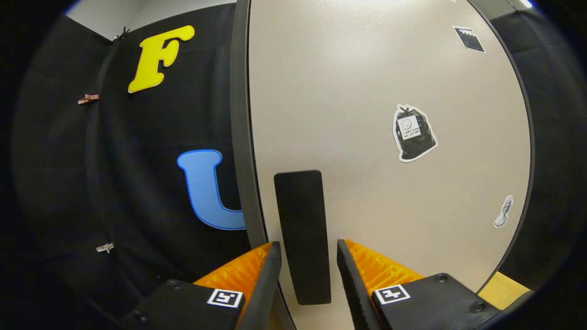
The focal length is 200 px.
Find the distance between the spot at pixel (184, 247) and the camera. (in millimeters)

605mm

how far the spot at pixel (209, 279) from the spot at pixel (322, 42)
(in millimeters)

215mm

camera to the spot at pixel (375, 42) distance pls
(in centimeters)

14.3cm

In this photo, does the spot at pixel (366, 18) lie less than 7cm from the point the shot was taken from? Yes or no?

No

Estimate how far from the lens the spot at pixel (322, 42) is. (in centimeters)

14.8cm

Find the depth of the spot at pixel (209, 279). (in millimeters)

84mm

